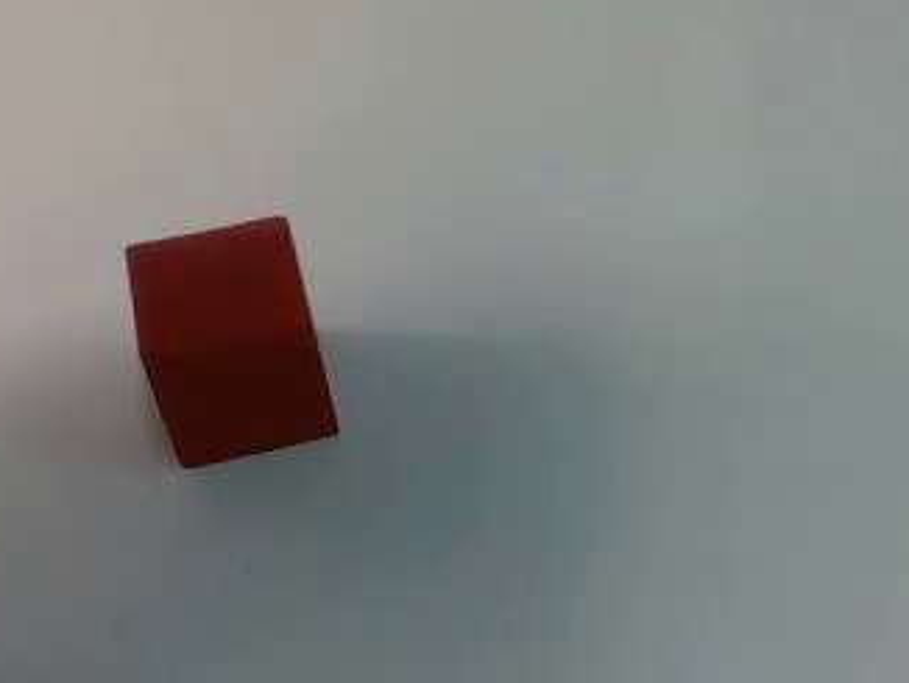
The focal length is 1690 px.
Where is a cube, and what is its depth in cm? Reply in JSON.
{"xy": [230, 338], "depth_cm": 48.0}
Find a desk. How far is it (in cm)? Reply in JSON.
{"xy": [865, 310], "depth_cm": 54.2}
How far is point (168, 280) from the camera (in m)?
0.496
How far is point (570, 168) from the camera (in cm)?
60.0
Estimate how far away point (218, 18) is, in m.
0.675
